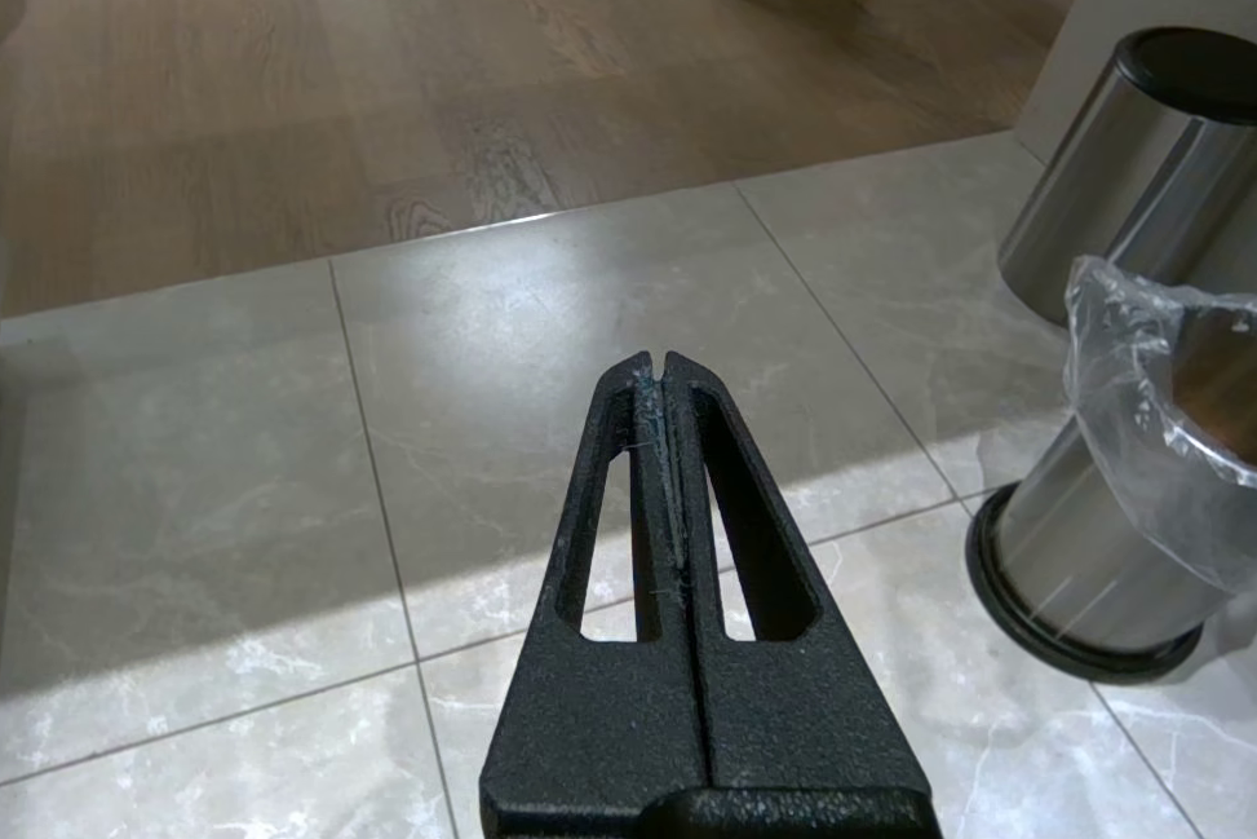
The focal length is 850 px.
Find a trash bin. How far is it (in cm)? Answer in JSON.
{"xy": [1196, 100], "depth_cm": 89.3}
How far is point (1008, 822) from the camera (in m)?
0.730
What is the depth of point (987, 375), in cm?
106.3
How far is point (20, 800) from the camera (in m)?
0.723
